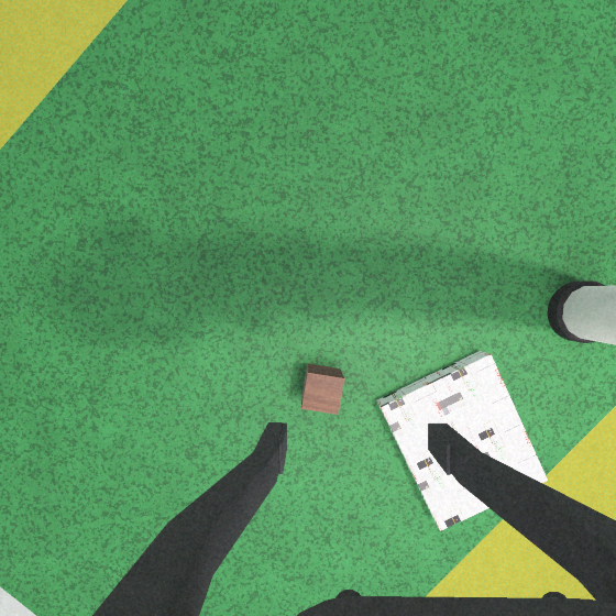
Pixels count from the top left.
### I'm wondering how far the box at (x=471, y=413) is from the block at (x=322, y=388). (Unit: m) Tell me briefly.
The real-world distance between the block at (x=322, y=388) and the box at (x=471, y=413) is approximately 0.219 metres.

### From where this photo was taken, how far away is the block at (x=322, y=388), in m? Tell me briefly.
Looking through the camera, the block at (x=322, y=388) is about 0.411 metres away.

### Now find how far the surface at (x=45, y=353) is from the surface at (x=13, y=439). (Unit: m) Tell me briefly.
The surface at (x=13, y=439) and the surface at (x=45, y=353) sit about 0.141 metres from each other.

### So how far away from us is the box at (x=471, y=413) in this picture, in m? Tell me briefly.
The box at (x=471, y=413) is at a depth of 0.439 metres.

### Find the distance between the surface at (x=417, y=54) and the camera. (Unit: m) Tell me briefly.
Looking through the camera, the surface at (x=417, y=54) is about 0.433 metres away.

